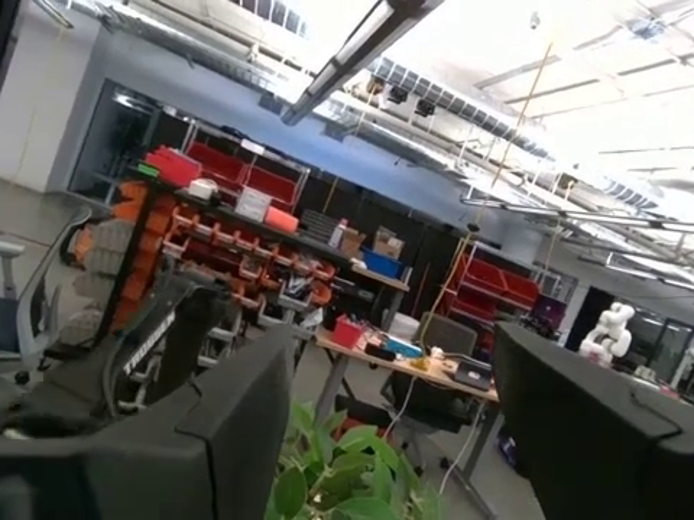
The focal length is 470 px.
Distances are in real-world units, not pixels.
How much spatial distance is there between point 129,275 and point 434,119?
339.1 cm

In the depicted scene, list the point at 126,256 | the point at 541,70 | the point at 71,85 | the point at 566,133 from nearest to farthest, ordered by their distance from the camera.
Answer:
the point at 126,256
the point at 541,70
the point at 566,133
the point at 71,85

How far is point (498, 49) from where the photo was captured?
3.504 m

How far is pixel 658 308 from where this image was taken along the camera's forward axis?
526.6 centimetres

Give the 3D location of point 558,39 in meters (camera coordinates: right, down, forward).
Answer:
(1.426, -1.486, 3.142)

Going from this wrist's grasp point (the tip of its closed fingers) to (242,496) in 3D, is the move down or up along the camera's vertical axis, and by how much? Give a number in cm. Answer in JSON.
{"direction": "down", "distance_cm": 1.7}

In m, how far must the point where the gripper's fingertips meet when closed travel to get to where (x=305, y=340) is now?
2.339

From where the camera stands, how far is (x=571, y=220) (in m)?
5.204

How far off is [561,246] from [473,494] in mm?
3264

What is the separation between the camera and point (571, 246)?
5.317 m

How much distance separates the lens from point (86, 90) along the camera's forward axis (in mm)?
4883

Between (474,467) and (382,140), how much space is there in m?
3.397

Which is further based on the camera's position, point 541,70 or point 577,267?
point 577,267

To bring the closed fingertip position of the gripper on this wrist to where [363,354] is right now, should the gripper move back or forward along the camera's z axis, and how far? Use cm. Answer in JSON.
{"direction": "forward", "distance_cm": 233.0}

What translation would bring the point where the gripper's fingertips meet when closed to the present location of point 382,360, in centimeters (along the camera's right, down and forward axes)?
(17.7, 51.3, 237.1)

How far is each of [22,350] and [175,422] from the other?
7.685ft

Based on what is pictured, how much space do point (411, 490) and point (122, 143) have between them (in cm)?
544.5

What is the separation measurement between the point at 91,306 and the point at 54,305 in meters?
0.430

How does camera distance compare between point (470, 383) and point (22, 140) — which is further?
point (22, 140)

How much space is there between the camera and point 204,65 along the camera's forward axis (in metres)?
5.042

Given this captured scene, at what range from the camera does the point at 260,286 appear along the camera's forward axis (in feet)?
7.637

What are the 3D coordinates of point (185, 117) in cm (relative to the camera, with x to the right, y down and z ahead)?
(-173.4, -153.1, 501.9)

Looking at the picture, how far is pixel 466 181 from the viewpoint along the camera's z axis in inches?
207.34

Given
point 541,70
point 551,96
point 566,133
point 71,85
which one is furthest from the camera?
point 71,85

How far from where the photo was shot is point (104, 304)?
100.70 inches

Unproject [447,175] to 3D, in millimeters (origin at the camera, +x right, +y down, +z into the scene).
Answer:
(1126, -949, 5264)

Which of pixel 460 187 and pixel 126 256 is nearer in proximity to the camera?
pixel 126 256
